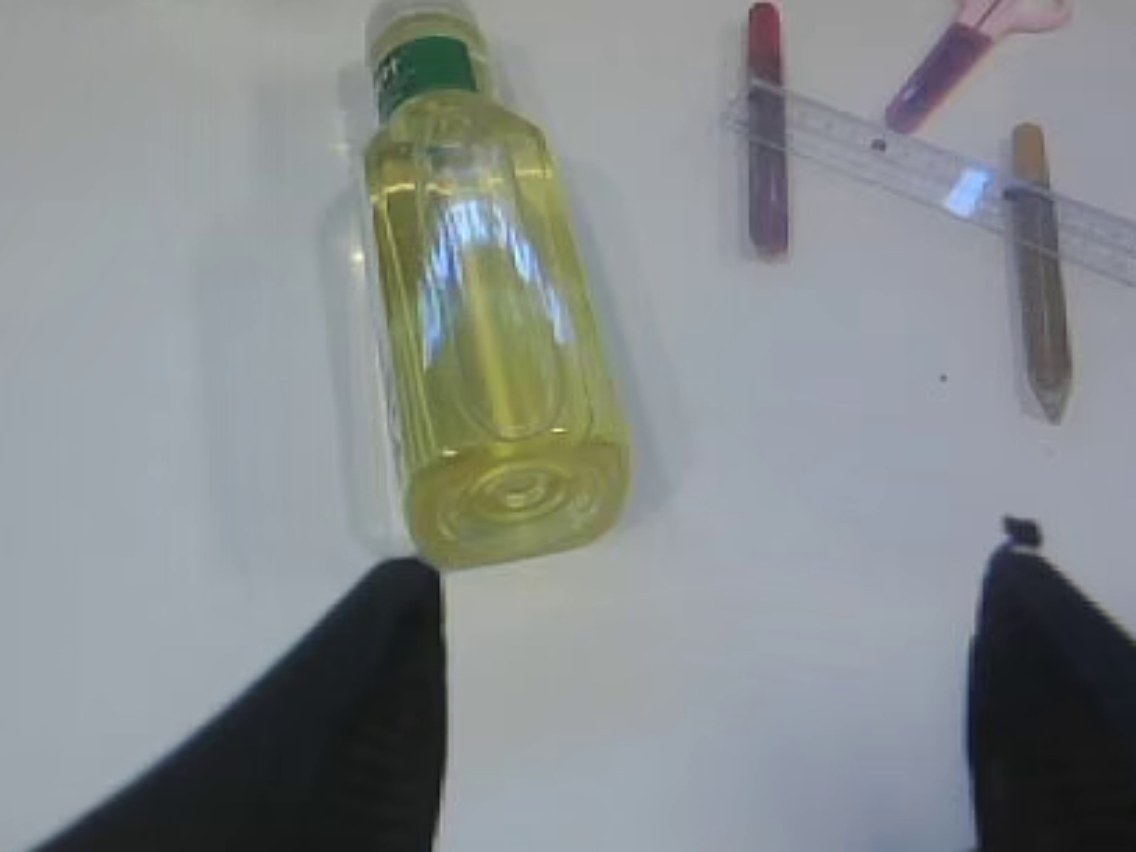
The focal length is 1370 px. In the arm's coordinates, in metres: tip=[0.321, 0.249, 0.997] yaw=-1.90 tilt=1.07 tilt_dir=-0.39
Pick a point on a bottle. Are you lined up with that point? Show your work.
Bottle: at (505, 410)
Where the gripper would land if lowered straight down: below the image
Gap right in the image ≈ -0.030 m
Gap up in the image ≈ 0.153 m
Image right, in the arm's axes = (cos(yaw), sin(yaw)) = (cos(-1.90), sin(-1.90)) = (-0.323, -0.946)
Image up, in the arm's axes = (-sin(yaw), cos(yaw)) = (0.946, -0.323)
Move = gap right × image right + gap up × image up = -0.030 × (-0.323, -0.946) + 0.153 × (0.946, -0.323) = (0.154, -0.021) m
New position = tip + move = (0.321, 0.249) + (0.154, -0.021) = (0.475, 0.228) m
Length of the move = √(0.154² + (-0.021)²) = 0.155 m
Lined up (within 0.02 m)? 0.155 ≥ 0.02, so no
